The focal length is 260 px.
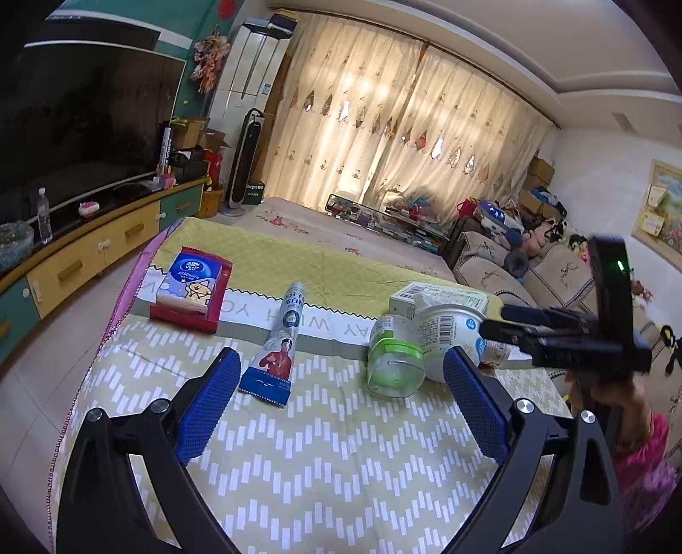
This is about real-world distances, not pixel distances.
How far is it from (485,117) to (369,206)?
1685 mm

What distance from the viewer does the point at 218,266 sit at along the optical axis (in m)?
0.260

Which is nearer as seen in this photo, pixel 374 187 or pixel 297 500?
pixel 297 500

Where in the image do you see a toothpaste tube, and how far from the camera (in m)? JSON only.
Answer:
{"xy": [279, 344], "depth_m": 0.209}

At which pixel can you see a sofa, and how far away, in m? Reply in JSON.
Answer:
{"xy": [490, 275], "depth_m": 1.661}

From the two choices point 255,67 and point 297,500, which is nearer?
point 297,500

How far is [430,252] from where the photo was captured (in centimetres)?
246.2

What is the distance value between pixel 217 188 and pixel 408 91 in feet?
6.869

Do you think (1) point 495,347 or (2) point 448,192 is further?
(2) point 448,192

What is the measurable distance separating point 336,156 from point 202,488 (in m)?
2.769

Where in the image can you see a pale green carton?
(439, 296)

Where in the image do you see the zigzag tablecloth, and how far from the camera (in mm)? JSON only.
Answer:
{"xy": [324, 460], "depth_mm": 156}

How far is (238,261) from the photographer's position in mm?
314

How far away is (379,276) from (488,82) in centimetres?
298.0

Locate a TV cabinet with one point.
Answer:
[106,252]

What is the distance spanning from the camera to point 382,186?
2692 millimetres

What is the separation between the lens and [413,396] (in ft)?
0.772

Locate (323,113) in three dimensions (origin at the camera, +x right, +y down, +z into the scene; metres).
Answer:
(-0.150, -1.686, 2.259)

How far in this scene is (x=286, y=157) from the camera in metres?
2.497

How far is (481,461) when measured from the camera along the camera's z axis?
7.07 inches

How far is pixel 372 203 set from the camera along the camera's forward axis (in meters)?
2.755

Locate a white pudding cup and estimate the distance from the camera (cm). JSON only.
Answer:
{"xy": [452, 336], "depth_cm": 22.8}

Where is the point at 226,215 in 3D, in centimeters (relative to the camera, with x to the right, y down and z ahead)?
(-95.1, -55.3, 204.3)
